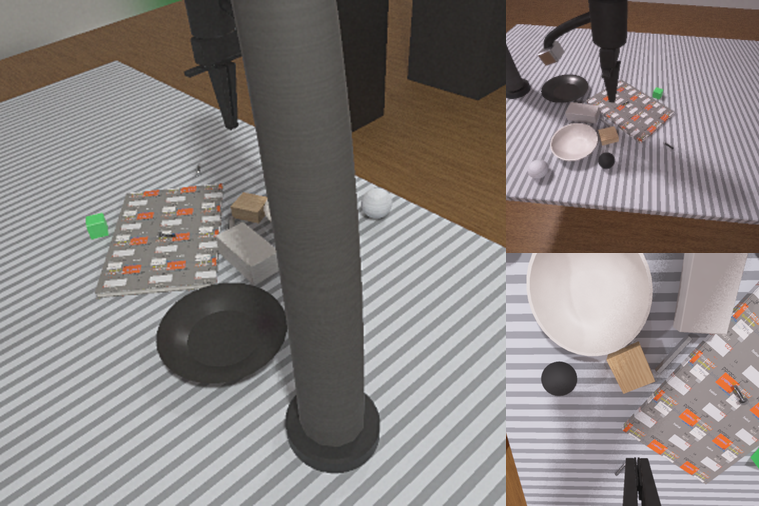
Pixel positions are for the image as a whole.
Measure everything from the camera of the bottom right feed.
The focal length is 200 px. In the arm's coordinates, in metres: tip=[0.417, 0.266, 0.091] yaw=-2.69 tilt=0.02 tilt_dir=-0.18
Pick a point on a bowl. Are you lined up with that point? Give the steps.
Bowl: pixel (589, 299)
Going straight down, the gripper lands at: (631, 384)
Gap right in the picture: about -0.046 m
Gap up in the picture: about 0.090 m
Picture right, in the arm's axes = (cos(yaw), sin(yaw)) = (cos(-2.69), sin(-2.69)) = (-0.900, -0.436)
Picture up, in the arm's axes = (-sin(yaw), cos(yaw)) = (0.436, -0.900)
Move = gap right * picture right + gap up * picture up = -0.046 * (-0.900, -0.436) + 0.090 * (0.436, -0.900) = (0.081, -0.061) m
Goal = tip + move = (0.417, 0.266) + (0.081, -0.061) = (0.498, 0.205) m
Length of the move = sqrt(0.081^2 + (-0.061)^2) = 0.101 m
Lined up (within 0.02 m)? 0.101 >= 0.02, so no
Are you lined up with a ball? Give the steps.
Ball: pixel (558, 378)
Going straight down, the gripper lands at: (631, 384)
Gap right in the picture: about -0.077 m
Gap up in the picture: about 0.013 m
Picture right, in the arm's axes = (cos(yaw), sin(yaw)) = (cos(-2.69), sin(-2.69)) = (-0.900, -0.436)
Picture up, in the arm's axes = (-sin(yaw), cos(yaw)) = (0.436, -0.900)
Move = gap right * picture right + gap up * picture up = -0.077 * (-0.900, -0.436) + 0.013 * (0.436, -0.900) = (0.075, 0.022) m
Goal = tip + move = (0.417, 0.266) + (0.075, 0.022) = (0.492, 0.288) m
Length of the move = sqrt(0.075^2 + 0.022^2) = 0.078 m
Lined up (within 0.02 m)? 0.078 >= 0.02, so no
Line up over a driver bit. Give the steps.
Driver bit: pixel (674, 353)
Going straight down, the gripper lands at: (631, 384)
Gap right in the picture: about 0.047 m
Gap up in the picture: about 0.034 m
Picture right, in the arm's axes = (cos(yaw), sin(yaw)) = (cos(-2.69), sin(-2.69)) = (-0.900, -0.436)
Picture up, in the arm's axes = (-sin(yaw), cos(yaw)) = (0.436, -0.900)
Move = gap right * picture right + gap up * picture up = 0.047 * (-0.900, -0.436) + 0.034 * (0.436, -0.900) = (-0.027, -0.051) m
Goal = tip + move = (0.417, 0.266) + (-0.027, -0.051) = (0.390, 0.215) m
Length of the move = sqrt((-0.027)^2 + (-0.051)^2) = 0.058 m
Lined up already (within 0.02 m)? 0.058 >= 0.02, so no
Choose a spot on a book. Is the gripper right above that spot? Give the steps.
Book: pixel (708, 398)
Going straight down, the gripper lands at: (631, 384)
Gap right in the picture: about 0.096 m
Gap up in the picture: about -0.021 m
Picture right, in the arm's axes = (cos(yaw), sin(yaw)) = (cos(-2.69), sin(-2.69)) = (-0.900, -0.436)
Picture up, in the arm's axes = (-sin(yaw), cos(yaw)) = (0.436, -0.900)
Move = gap right * picture right + gap up * picture up = 0.096 * (-0.900, -0.436) + (-0.021) * (0.436, -0.900) = (-0.096, -0.023) m
Goal = tip + move = (0.417, 0.266) + (-0.096, -0.023) = (0.321, 0.243) m
Length of the move = sqrt((-0.096)^2 + (-0.023)^2) = 0.099 m
Lined up (within 0.02 m)? 0.099 >= 0.02, so no
